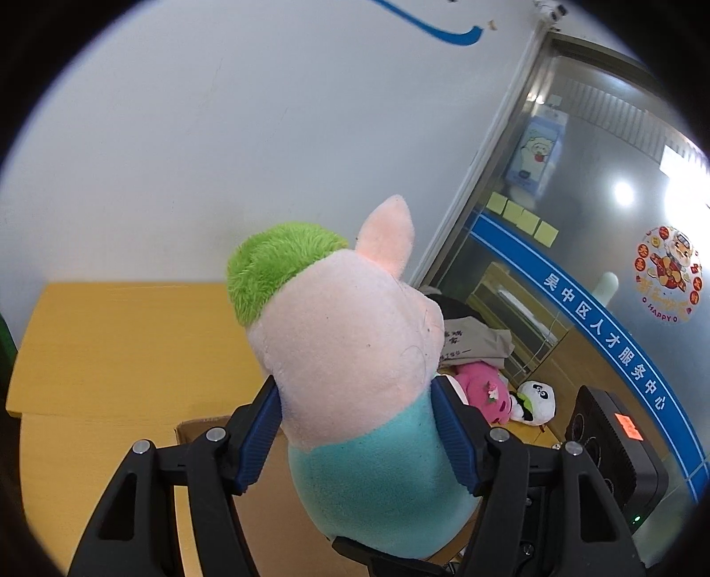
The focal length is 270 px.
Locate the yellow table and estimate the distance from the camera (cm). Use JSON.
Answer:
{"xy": [124, 351], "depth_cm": 38.8}

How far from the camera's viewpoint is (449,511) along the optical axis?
0.089 metres

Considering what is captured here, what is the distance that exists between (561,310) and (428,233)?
1.879 ft

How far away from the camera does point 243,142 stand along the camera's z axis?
1.578 feet

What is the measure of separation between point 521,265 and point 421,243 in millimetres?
395

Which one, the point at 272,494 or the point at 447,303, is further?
the point at 447,303

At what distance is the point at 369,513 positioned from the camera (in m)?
0.089

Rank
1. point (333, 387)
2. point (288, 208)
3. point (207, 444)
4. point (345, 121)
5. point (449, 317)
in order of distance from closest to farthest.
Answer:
1. point (207, 444)
2. point (333, 387)
3. point (345, 121)
4. point (288, 208)
5. point (449, 317)

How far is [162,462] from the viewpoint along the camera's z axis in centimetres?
6.2

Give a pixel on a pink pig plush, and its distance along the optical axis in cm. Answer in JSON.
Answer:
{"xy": [351, 337], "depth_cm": 10.2}

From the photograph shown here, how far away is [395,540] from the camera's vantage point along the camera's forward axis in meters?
0.084

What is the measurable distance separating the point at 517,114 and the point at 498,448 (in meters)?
1.189

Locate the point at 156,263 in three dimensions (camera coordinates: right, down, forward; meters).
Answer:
(-0.501, -0.110, 0.544)

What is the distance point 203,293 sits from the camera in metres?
0.623

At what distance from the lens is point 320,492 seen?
0.097 metres

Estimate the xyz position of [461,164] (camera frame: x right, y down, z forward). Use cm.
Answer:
(37.5, -51.1, 82.0)

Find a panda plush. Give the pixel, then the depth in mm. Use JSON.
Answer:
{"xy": [537, 400], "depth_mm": 677}

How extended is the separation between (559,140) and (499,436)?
44.69 inches

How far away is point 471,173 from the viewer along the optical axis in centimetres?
86.7
